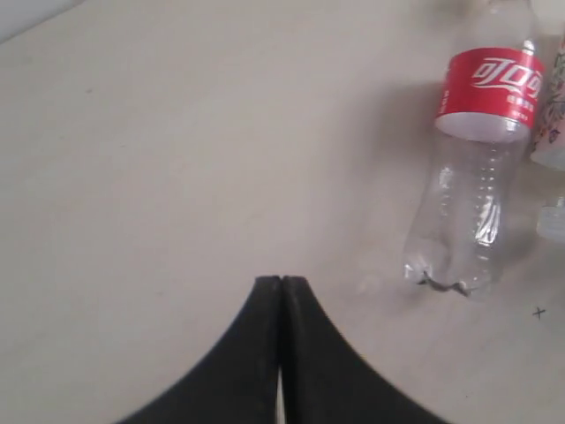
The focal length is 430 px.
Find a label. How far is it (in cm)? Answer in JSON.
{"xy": [491, 79], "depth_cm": 28.3}
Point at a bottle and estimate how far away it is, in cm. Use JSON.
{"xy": [454, 249], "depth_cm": 28.6}
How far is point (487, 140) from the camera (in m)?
0.333
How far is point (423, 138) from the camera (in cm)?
33.9
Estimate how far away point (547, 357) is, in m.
0.321
